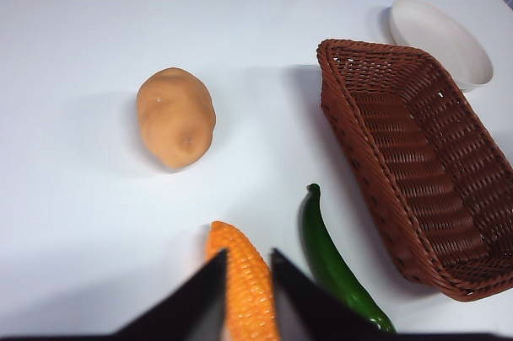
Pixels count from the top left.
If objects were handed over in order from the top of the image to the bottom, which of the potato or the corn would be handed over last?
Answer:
the corn
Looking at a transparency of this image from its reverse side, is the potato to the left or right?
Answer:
right
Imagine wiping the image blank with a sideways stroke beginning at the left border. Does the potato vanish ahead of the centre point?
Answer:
yes
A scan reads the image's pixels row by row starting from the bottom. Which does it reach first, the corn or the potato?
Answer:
the corn
